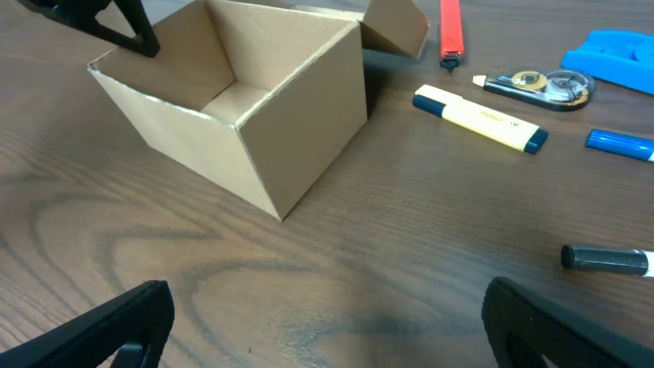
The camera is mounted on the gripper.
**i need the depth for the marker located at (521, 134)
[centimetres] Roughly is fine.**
26 cm

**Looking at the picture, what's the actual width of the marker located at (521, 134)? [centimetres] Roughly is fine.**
2 cm

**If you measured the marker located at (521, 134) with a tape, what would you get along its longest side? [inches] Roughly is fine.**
5 in

